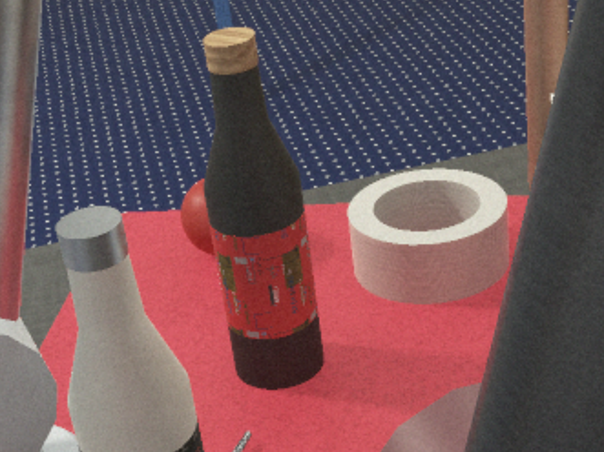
1. how about the bottle @ 258,226, is it farther than 160 centimeters from the camera
Options: No | Yes
No
2. Give the depth of the spot at 283,316 relative to the camera.
Options: 80.8 centimeters | 170.0 centimeters
80.8 centimeters
3. Say which is more distant from the camera: the spot at 99,327 or the spot at 584,305.
Options: the spot at 99,327 | the spot at 584,305
the spot at 99,327
4. Which has the lower depth value, the spot at 174,369 or the spot at 376,157?
Options: the spot at 376,157 | the spot at 174,369
the spot at 174,369
